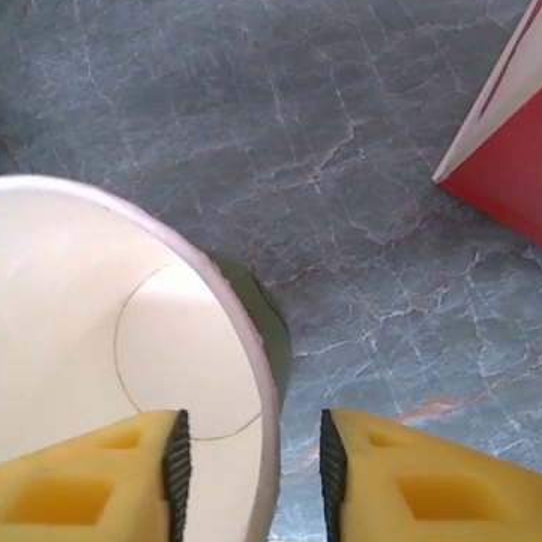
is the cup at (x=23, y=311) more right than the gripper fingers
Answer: no
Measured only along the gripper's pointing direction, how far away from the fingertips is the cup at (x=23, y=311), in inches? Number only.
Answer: 2.2
